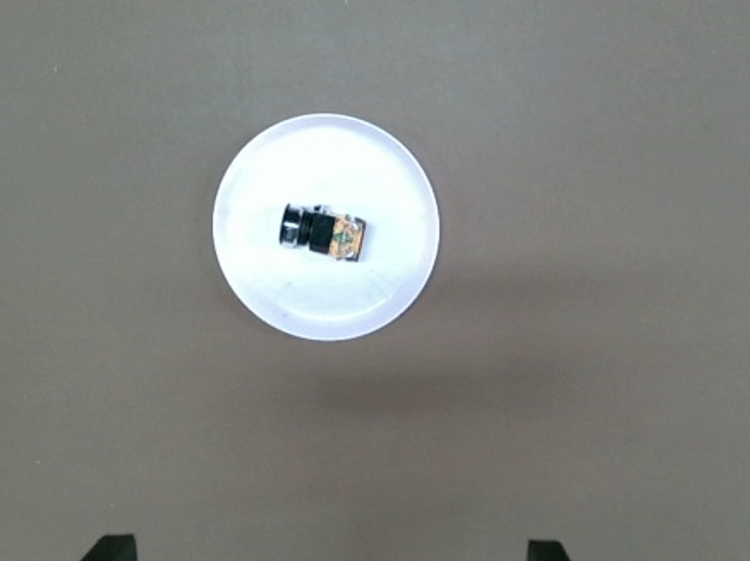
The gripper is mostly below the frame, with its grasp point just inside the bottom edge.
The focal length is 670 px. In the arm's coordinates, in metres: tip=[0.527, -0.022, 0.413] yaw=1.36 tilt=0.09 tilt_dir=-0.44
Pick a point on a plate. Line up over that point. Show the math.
Plate: pixel (337, 162)
Spot straight below the gripper: (373, 286)
Gap right in the picture ≈ -0.028 m
Gap up in the picture ≈ 0.103 m
Picture right, in the arm's axes = (cos(yaw), sin(yaw)) = (cos(1.36), sin(1.36)) = (0.209, 0.978)
Picture up, in the arm's axes = (-sin(yaw), cos(yaw)) = (-0.978, 0.209)
Move = gap right × picture right + gap up × picture up = -0.028 × (0.209, 0.978) + 0.103 × (-0.978, 0.209) = (-0.107, -0.006) m
Goal = tip + move = (0.527, -0.022) + (-0.107, -0.006) = (0.420, -0.028) m
Length of the move = √((-0.107)² + (-0.006)²) = 0.107 m
Lined up to begin with (within 0.02 m)? 0.107 ≥ 0.02, so no
